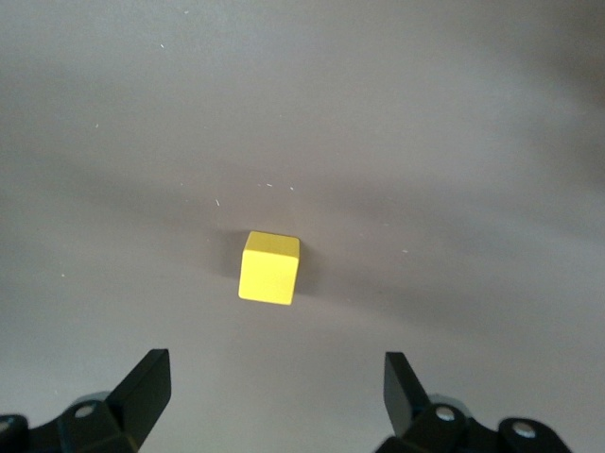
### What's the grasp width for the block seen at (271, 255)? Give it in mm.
about 49 millimetres

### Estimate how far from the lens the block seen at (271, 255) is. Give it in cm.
about 32.4 centimetres

